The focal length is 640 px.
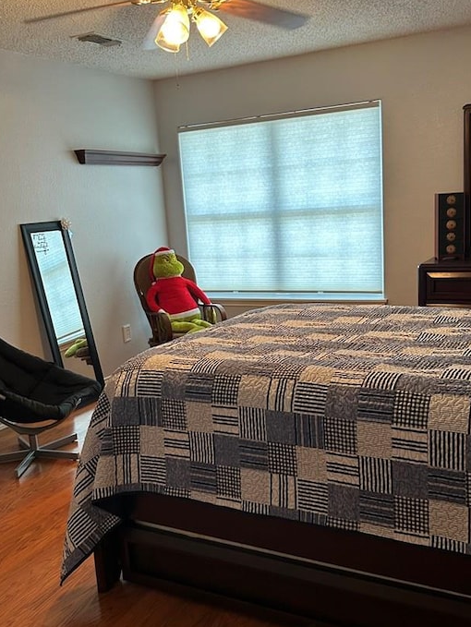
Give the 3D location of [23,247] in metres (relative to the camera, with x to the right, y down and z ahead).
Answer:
(-1.39, -0.43, 4.23)

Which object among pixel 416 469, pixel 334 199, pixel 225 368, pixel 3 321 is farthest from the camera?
pixel 334 199

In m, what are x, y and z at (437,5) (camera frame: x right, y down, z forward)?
(1.14, -1.73, 3.64)

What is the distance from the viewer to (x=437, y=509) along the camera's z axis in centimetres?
166

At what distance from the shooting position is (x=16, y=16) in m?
3.35

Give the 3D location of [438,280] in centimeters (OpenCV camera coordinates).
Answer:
(130, -21, 410)

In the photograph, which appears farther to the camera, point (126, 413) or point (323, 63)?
point (323, 63)

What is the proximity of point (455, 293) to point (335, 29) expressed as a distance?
1.82m

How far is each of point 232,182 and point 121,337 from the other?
61.2 inches

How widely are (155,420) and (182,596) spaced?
0.64 meters

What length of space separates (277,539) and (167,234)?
406 cm

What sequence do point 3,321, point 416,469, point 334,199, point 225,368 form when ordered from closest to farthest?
point 416,469 → point 225,368 → point 3,321 → point 334,199

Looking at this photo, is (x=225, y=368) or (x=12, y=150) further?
(x=12, y=150)

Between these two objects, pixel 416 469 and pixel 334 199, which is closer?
pixel 416 469

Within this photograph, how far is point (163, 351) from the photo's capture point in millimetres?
2289

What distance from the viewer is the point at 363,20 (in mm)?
3893

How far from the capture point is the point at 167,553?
220cm

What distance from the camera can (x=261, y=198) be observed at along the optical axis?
519 centimetres

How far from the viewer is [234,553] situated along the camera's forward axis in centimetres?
203

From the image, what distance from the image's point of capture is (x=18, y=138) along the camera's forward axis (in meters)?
4.18

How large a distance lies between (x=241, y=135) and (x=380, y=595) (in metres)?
4.06

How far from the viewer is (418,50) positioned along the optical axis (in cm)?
439

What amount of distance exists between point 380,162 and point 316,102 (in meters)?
0.67
